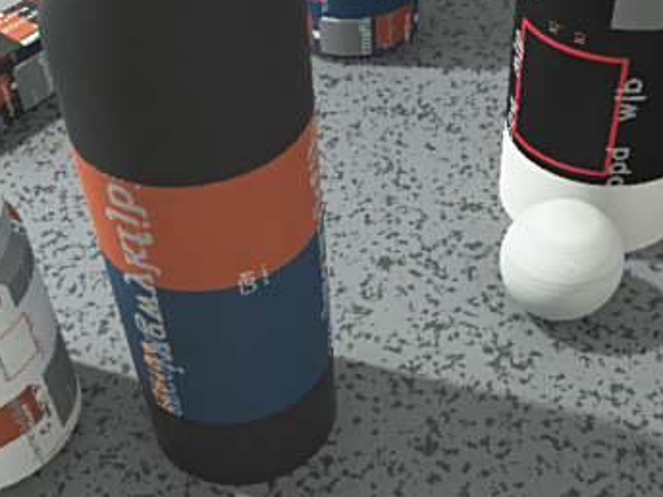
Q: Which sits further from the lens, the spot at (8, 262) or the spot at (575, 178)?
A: The spot at (575, 178)
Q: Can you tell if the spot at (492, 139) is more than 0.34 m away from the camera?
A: Yes
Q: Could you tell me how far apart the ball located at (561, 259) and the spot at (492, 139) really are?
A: 0.14 m
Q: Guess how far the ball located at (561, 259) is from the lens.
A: 0.44 m
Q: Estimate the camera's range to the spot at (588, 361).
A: 0.45 m
